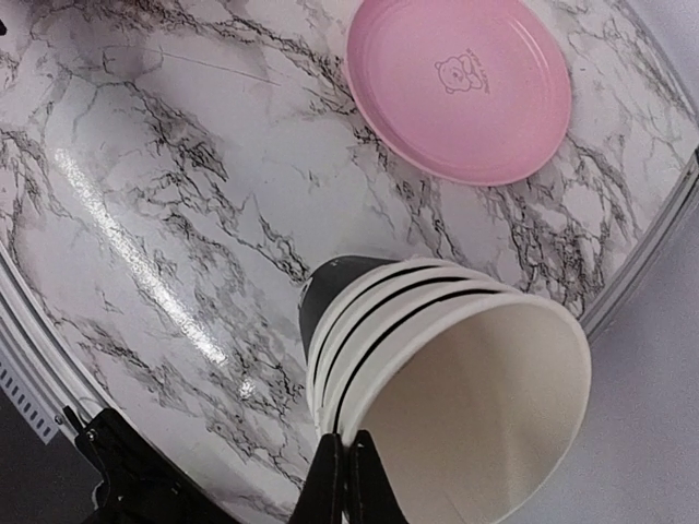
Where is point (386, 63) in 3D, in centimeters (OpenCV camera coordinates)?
(3.7, -15.8, 27.6)

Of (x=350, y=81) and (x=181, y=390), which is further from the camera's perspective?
(x=181, y=390)

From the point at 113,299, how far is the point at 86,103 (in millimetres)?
178

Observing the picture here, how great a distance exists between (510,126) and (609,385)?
0.266 metres

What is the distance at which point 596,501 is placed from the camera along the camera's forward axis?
0.208 meters

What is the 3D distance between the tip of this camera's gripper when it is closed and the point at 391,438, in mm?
54

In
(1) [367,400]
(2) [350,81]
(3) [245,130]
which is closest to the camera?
(1) [367,400]

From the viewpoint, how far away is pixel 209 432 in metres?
0.288

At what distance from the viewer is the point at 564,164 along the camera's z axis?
0.295 m

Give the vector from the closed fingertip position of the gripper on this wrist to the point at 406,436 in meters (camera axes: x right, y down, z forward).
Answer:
(0.026, 0.021, 0.049)

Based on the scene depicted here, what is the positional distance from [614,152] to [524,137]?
121 millimetres

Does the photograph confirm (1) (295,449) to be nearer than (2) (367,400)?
No

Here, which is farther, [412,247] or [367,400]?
[412,247]

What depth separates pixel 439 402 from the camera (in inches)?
6.04

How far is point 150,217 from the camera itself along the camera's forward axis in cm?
27.5

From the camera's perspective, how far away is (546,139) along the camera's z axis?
27.4 cm

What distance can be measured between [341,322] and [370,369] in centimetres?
3.6

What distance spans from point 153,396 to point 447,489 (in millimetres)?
261

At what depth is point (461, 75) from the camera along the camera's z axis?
28.0 centimetres

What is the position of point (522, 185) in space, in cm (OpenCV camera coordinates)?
(15.6, -6.4, 29.4)

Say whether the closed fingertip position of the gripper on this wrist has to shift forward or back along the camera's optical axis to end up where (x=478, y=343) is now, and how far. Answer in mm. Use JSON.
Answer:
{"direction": "forward", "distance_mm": 50}

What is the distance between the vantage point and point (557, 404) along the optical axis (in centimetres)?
11.1

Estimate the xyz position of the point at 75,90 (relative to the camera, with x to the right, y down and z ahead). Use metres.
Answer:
(-0.244, -0.156, 0.263)

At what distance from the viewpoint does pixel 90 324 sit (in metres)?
0.276

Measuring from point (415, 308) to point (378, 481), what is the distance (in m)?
0.047

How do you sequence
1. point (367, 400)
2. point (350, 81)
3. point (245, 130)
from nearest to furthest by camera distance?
point (367, 400) < point (350, 81) < point (245, 130)

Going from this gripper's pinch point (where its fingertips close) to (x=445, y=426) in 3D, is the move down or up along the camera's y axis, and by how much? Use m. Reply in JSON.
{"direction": "down", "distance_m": 0.019}
